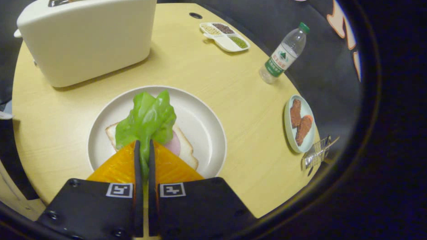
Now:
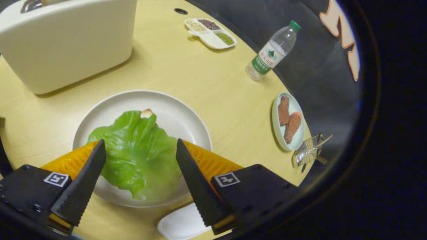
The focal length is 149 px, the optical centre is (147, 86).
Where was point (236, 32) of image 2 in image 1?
[249, 36]
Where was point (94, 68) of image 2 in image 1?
[114, 65]
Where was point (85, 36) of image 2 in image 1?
[108, 32]
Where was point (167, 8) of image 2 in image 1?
[183, 12]
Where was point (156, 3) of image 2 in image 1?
[172, 7]
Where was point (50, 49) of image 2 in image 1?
[74, 43]
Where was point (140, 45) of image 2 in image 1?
[157, 46]
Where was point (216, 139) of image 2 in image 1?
[231, 138]
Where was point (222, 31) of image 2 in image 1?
[236, 35]
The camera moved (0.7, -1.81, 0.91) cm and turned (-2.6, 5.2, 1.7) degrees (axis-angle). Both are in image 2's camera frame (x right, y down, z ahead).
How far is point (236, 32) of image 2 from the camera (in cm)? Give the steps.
Match in image 1: (249, 36)
Lens distortion: too large to triangulate
Estimated depth ≈ 56.1 cm
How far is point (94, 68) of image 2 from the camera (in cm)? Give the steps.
Match in image 1: (114, 65)
Lens distortion: small
With the camera's turn undone = (114, 65) rotated by (2.6, -5.2, -1.7) degrees = (98, 59)
Disparity in y = 59 − 68 = -9 px, too small to triangulate
Estimated depth ≈ 25.3 cm
